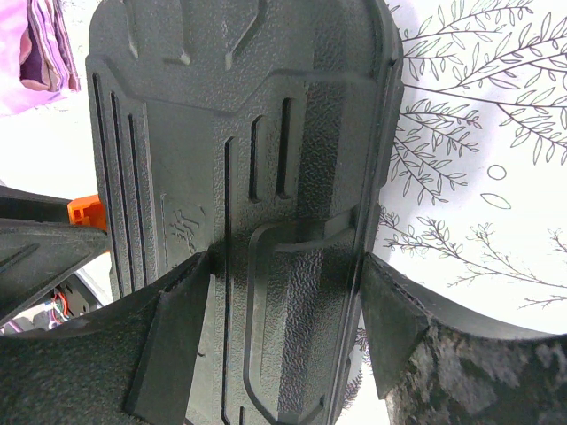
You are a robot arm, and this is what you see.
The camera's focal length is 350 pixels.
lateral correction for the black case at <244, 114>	Left.
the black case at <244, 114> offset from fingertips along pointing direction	0.014 meters.
